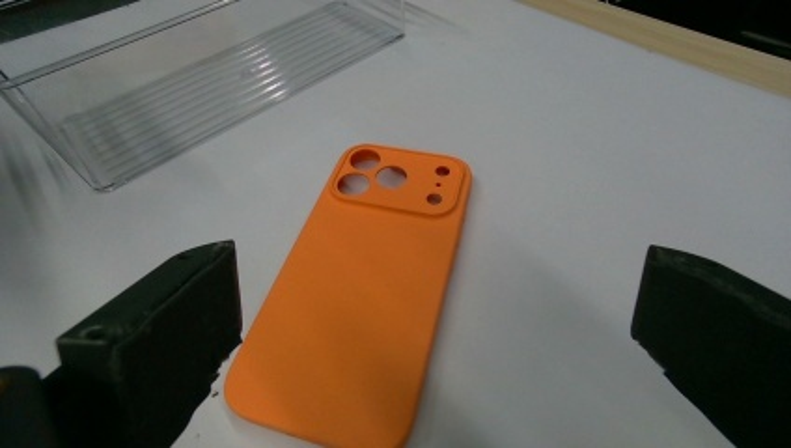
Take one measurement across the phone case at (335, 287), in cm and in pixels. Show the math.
Real span ≈ 7.4 cm
Edges: (280, 272), (438, 315)
Apparent span = sqrt((438 - 280)^2 + (315 - 272)^2) = 164 px
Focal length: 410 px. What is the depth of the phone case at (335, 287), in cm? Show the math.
Distance from the camera = focal length * real span / apparent span = 410 * 7.4 / 164 = 18.5 cm
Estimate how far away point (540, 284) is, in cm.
18.8
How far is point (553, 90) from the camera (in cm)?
27.9
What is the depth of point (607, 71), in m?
0.289
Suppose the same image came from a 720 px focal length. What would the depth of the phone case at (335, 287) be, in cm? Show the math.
Distance from the camera = focal length * real span / apparent span = 720 * 7.4 / 164 = 32.5 cm
